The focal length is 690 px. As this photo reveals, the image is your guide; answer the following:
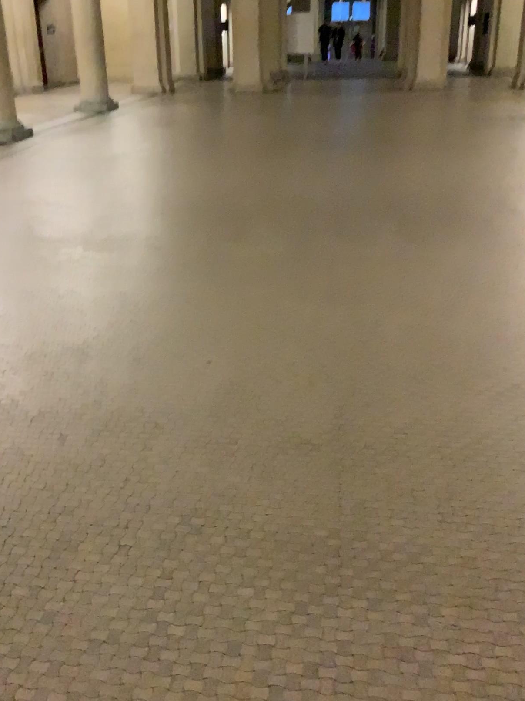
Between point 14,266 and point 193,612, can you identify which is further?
point 14,266

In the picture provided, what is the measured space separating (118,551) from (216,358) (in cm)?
131

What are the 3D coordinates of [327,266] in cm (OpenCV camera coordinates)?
(41, -53, 437)

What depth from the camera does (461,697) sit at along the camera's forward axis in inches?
65.0

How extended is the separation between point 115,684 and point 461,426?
62.4 inches

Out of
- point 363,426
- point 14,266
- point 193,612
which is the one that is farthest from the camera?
point 14,266

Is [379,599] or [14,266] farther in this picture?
[14,266]

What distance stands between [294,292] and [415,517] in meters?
1.99

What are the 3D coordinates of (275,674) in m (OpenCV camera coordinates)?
(0.03, 0.78, 1.71)

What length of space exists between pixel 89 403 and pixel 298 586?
129 centimetres

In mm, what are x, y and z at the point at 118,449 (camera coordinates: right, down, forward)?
(-531, 365, 2563)

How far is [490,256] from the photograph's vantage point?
449 centimetres

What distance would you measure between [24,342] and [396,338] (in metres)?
1.85

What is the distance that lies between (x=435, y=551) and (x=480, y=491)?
35cm

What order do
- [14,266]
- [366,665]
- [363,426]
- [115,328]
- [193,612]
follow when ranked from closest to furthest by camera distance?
[366,665] → [193,612] → [363,426] → [115,328] → [14,266]

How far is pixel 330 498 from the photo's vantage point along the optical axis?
2306 mm

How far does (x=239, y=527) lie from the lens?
2177 millimetres

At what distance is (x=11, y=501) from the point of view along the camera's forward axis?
2.29m

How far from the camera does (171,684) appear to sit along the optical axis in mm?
1683

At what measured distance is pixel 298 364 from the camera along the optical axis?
3.18 meters

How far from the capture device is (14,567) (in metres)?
2.03

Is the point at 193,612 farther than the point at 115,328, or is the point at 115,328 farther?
the point at 115,328

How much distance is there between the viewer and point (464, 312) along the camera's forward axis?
370cm
